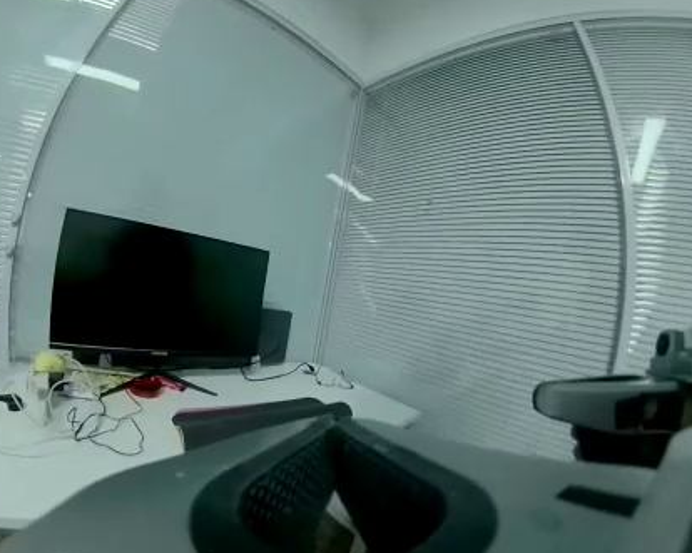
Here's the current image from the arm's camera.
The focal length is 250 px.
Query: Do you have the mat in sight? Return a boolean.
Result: false
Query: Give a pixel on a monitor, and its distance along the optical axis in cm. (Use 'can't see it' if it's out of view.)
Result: (159, 289), 58.1 centimeters
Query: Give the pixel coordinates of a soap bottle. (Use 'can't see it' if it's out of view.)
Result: can't see it
